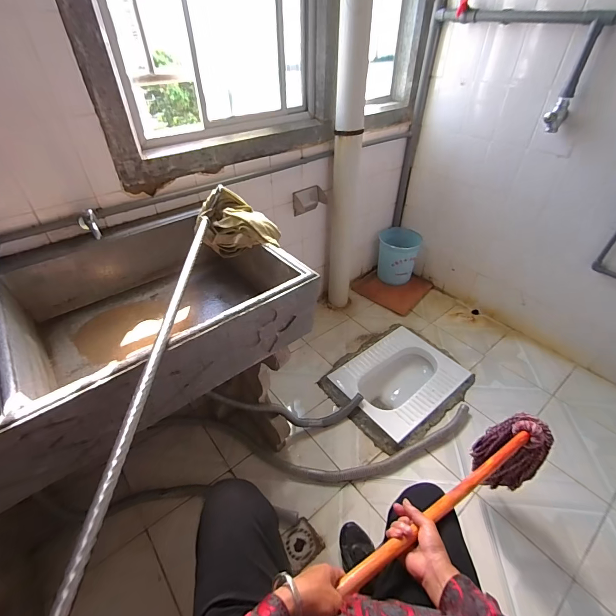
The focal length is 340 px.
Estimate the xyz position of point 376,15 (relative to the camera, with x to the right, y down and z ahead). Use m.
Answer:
(0.278, -1.192, 1.374)

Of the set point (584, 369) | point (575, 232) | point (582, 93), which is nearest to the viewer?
point (582, 93)

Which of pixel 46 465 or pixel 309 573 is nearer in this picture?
pixel 309 573

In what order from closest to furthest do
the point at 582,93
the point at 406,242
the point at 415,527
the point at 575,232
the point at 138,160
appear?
the point at 415,527
the point at 138,160
the point at 582,93
the point at 575,232
the point at 406,242

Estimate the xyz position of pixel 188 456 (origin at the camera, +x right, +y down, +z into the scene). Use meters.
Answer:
(-0.467, 0.581, 1.322)

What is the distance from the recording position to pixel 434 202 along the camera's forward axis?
1.805 m

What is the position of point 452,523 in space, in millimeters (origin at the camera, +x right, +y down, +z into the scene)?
(287, 428, 668)

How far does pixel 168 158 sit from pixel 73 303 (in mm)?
523

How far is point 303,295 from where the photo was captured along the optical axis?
2.732 ft

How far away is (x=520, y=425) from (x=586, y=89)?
1.157 meters

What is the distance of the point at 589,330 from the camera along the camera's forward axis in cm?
145.3

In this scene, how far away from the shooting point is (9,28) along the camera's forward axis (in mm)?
726

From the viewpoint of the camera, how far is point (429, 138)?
5.497 feet

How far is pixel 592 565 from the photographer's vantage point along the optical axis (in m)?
0.986

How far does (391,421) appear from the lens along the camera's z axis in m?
1.343

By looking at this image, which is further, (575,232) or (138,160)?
(575,232)

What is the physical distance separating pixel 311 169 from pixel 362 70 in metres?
0.388

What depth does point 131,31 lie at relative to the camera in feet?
2.976

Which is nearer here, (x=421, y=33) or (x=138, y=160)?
(x=138, y=160)

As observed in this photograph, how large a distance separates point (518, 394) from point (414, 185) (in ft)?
3.790

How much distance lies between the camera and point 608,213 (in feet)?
3.915

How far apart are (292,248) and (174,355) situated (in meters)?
1.019

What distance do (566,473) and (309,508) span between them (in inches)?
36.48
